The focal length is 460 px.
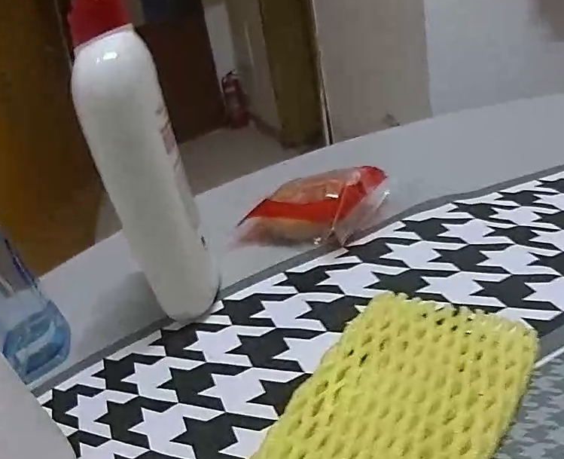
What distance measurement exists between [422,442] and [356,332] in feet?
0.177

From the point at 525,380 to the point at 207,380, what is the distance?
12.8 centimetres

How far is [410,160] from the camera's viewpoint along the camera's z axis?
0.336 m

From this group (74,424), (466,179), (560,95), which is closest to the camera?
(74,424)

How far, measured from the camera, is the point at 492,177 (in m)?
0.289

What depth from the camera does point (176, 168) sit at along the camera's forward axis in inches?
8.40

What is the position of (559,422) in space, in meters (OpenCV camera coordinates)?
(0.091, 0.061, 0.123)

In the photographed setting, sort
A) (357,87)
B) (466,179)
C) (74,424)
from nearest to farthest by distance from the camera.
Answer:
(74,424) → (466,179) → (357,87)

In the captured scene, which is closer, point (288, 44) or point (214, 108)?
point (288, 44)

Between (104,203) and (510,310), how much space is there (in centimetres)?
314.8

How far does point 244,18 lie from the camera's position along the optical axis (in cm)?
287.8

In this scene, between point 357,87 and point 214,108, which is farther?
point 214,108

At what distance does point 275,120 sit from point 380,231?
2776 mm

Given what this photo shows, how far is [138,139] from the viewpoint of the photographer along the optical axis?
19.2cm

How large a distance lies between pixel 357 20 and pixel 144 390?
155.0cm

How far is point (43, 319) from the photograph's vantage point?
24.5 centimetres

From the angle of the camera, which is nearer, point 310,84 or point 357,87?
point 357,87

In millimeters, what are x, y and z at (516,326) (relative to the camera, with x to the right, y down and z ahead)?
(84, 33, 148)

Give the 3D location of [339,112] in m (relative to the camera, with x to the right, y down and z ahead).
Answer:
(0.216, -0.495, 1.911)

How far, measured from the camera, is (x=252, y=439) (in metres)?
0.156

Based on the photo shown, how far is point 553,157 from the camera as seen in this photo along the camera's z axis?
1.003 feet

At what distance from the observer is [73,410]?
0.201m

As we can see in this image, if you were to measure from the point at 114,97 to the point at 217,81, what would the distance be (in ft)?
11.920
